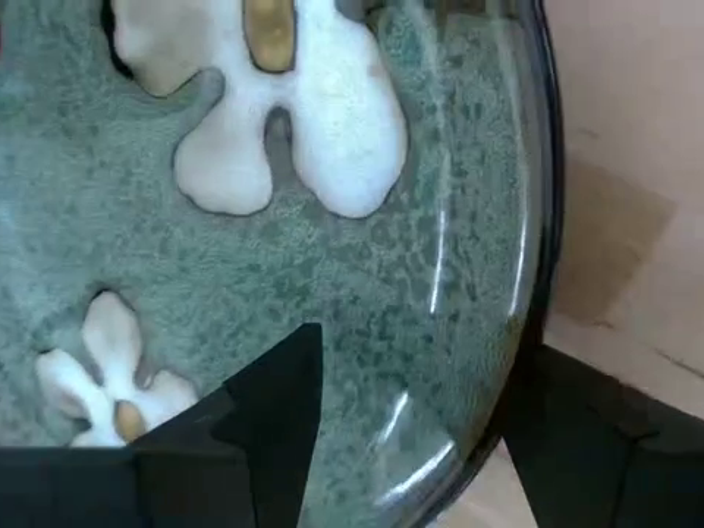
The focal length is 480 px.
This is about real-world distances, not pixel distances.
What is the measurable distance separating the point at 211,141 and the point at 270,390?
0.07 meters

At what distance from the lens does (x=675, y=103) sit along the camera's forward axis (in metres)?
0.09

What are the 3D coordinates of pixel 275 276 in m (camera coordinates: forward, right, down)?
(0.123, -0.020, 0.003)

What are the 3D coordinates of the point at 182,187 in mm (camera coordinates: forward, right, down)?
(128, -45, -21)

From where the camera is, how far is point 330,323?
0.389ft

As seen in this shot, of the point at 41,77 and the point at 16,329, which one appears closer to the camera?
the point at 41,77

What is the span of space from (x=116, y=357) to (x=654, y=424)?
0.472 feet

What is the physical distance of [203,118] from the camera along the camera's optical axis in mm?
122

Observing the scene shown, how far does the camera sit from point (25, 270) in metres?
0.16

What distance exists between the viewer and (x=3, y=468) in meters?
0.04

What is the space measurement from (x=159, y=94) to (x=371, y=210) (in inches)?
2.58

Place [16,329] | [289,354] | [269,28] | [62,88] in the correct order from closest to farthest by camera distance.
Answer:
[289,354], [269,28], [62,88], [16,329]

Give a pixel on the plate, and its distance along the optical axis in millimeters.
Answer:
[191, 220], 130 millimeters

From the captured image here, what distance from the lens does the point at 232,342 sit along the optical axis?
131 millimetres

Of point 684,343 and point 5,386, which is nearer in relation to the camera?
point 684,343

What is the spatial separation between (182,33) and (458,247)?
86 mm

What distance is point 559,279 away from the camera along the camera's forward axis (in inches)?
4.00

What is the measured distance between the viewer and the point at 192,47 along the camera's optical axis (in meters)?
0.12
